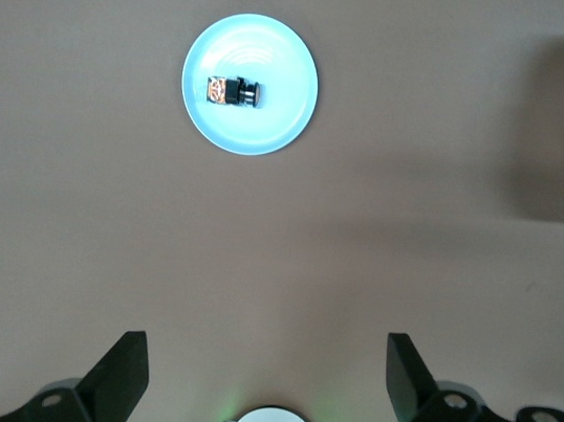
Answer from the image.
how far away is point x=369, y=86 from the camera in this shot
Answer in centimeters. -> 55 centimeters
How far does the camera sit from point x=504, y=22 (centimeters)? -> 52 centimeters
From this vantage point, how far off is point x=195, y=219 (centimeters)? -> 63 centimeters
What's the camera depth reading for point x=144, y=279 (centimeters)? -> 66 centimeters
